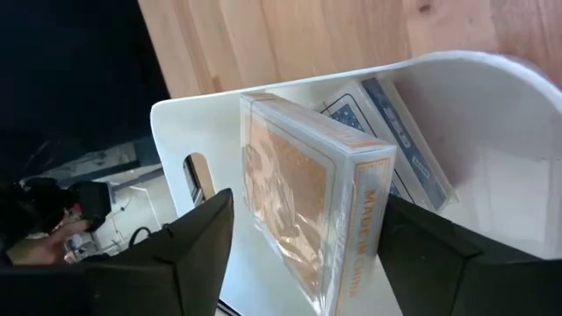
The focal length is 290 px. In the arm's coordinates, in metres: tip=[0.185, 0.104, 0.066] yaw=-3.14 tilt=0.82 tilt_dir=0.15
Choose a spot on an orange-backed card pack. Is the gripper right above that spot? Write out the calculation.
Orange-backed card pack: pixel (319, 166)
Spot straight below the gripper: (307, 204)
Offset right in the image: about 0.010 m
Offset up in the image: about 0.023 m
Image right, in the arm's axes = (cos(yaw), sin(yaw)) = (cos(-3.14), sin(-3.14)) = (-1.000, -0.002)
Image up, in the arm's axes = (-sin(yaw), cos(yaw)) = (0.002, -1.000)
Move = offset right * image right + offset up * image up = 0.010 * (-1.000, -0.002) + 0.023 * (0.002, -1.000) = (-0.010, -0.023) m
Target = tip + move = (0.185, 0.104) + (-0.010, -0.023) = (0.175, 0.081) m
Distance to move = sqrt((-0.010)^2 + (-0.023)^2) = 0.025 m
Lined up (within 0.02 m)? 0.025 >= 0.02, so no
